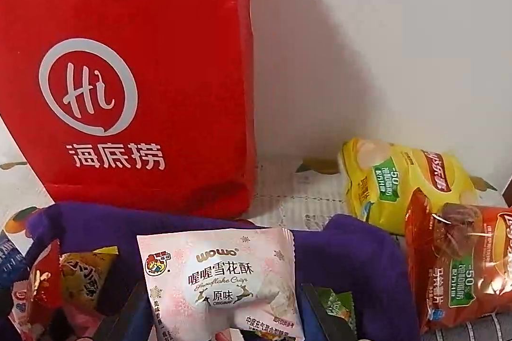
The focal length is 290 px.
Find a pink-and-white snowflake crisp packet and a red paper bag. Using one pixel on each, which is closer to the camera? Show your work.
Pink-and-white snowflake crisp packet: pixel (219, 276), depth ≈ 10.2 cm
Red paper bag: pixel (134, 91), depth ≈ 17.8 cm
Compare the depths: 10.2 < 17.8
Closer to the camera: pink-and-white snowflake crisp packet
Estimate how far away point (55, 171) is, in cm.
25.8
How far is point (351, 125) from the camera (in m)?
0.314
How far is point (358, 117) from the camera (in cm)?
30.5
